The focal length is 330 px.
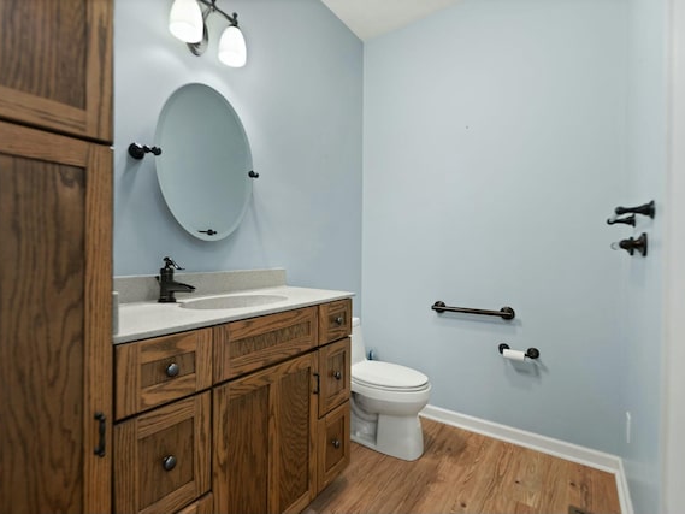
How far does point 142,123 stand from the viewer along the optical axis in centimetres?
128

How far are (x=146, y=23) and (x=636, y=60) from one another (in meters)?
1.99

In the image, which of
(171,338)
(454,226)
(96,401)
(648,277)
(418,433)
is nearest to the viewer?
(96,401)

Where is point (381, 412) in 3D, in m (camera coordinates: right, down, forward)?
(0.21, 0.86, 1.85)

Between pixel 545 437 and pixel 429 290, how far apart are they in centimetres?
105

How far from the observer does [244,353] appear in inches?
41.1

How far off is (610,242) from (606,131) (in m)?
0.58

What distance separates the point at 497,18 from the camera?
2086 mm

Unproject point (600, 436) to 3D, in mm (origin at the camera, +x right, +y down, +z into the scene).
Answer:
(1369, 956, 1837)

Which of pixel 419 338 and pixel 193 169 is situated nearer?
pixel 193 169

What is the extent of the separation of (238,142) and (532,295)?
1847mm

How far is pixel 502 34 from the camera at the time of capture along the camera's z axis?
208cm

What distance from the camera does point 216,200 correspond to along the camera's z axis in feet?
5.13

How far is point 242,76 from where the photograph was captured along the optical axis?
1662 mm

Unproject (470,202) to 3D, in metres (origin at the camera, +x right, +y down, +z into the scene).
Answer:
(0.82, -0.35, 2.18)

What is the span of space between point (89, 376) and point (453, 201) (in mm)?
2096

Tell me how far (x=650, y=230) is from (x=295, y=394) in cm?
130

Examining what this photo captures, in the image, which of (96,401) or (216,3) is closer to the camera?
(96,401)

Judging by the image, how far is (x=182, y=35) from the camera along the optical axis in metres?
1.34

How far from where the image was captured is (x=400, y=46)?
2431mm

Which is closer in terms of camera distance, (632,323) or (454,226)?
(632,323)

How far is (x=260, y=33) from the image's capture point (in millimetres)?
1751

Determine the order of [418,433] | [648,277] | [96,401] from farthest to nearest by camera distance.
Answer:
[418,433], [648,277], [96,401]
